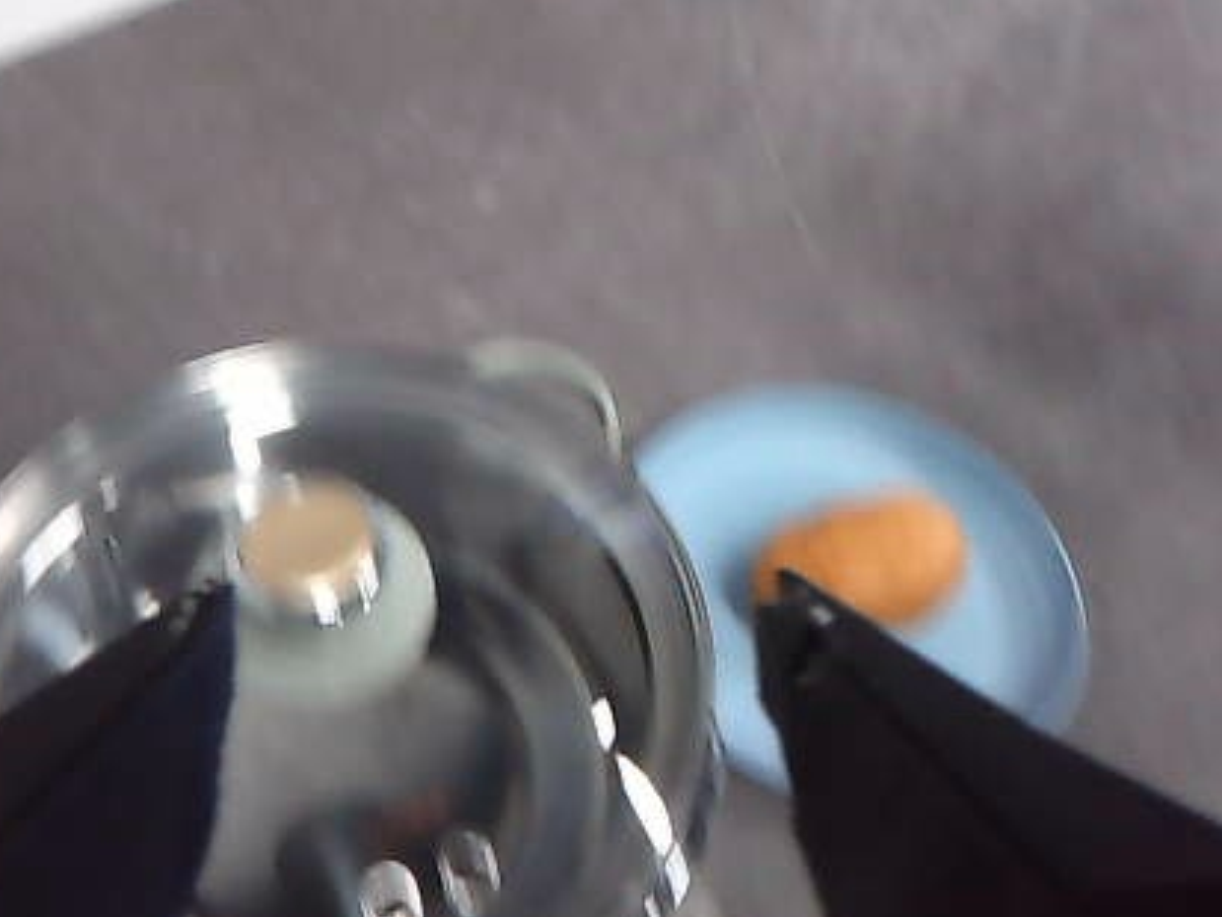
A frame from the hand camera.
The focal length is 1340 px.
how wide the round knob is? 0.037 m
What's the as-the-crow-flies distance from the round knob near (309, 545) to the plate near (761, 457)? 0.311 m
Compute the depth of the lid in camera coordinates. 0.419 m
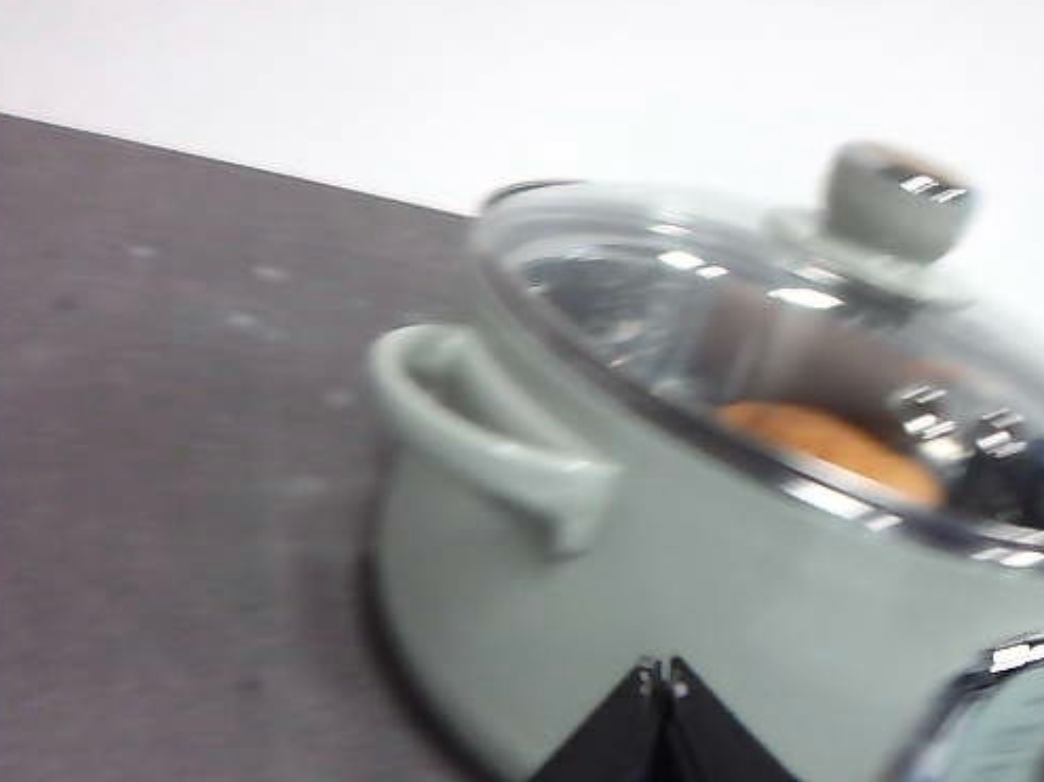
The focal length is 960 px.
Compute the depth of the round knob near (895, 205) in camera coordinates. 0.270 m
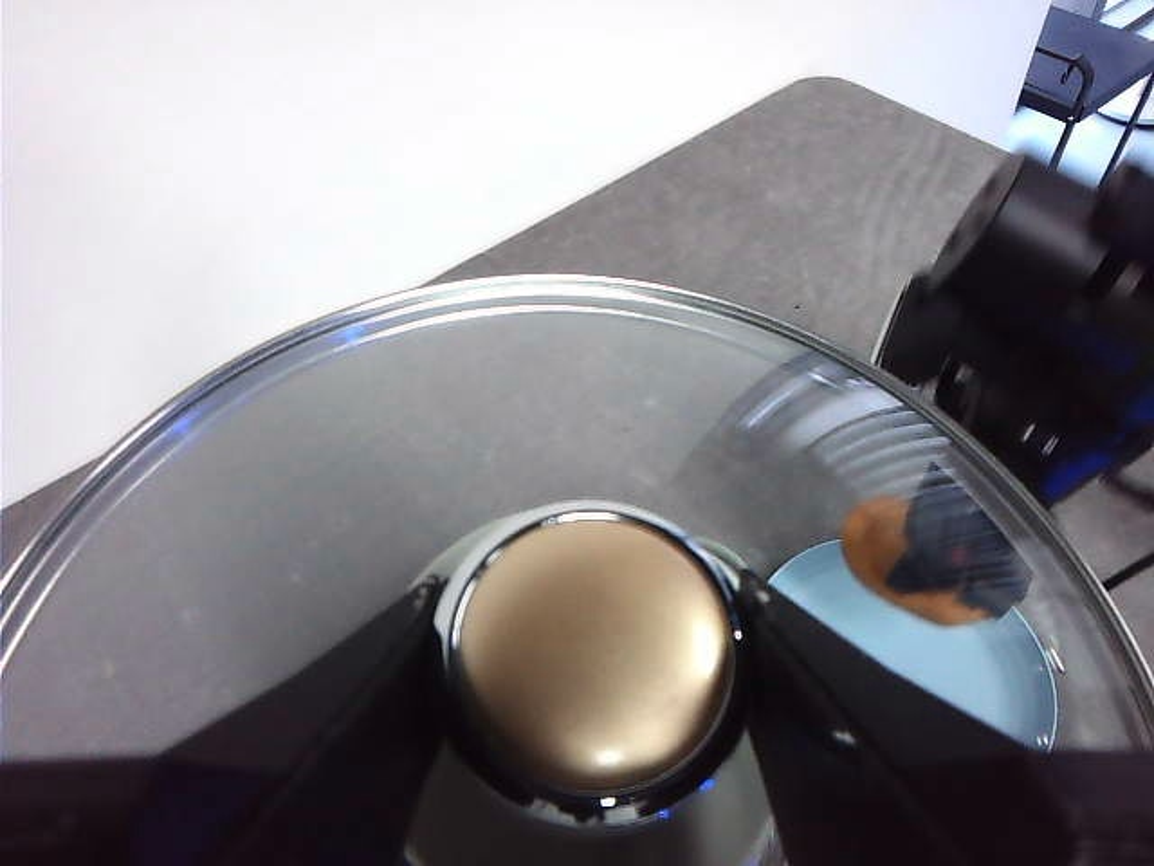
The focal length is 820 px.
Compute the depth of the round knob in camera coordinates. 0.102 m
